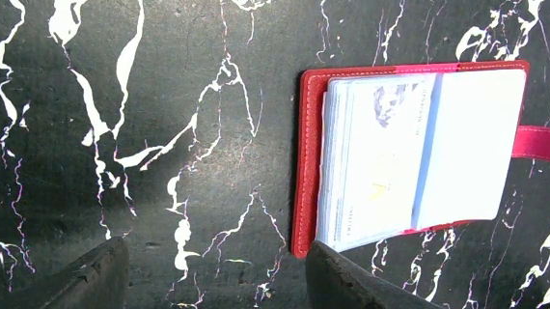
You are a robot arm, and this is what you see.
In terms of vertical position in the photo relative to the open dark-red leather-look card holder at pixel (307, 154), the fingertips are further down.
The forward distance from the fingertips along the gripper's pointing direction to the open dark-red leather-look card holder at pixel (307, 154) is 2.9 in.
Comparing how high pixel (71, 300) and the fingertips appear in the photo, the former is lower.
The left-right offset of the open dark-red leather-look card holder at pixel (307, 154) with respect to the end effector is 1.8 in to the right.
